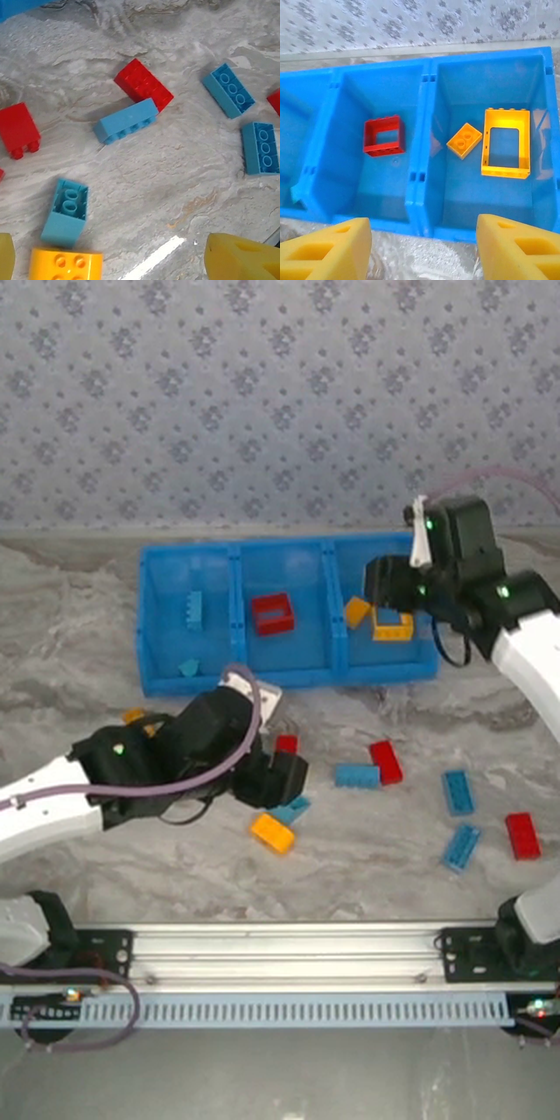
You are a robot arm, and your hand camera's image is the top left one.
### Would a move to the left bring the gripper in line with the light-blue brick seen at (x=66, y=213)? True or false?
true

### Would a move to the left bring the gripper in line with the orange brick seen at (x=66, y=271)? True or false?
true

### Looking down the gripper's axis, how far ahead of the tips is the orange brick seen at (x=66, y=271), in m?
0.087 meters

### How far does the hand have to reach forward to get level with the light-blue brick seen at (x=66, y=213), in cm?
12.4 centimeters

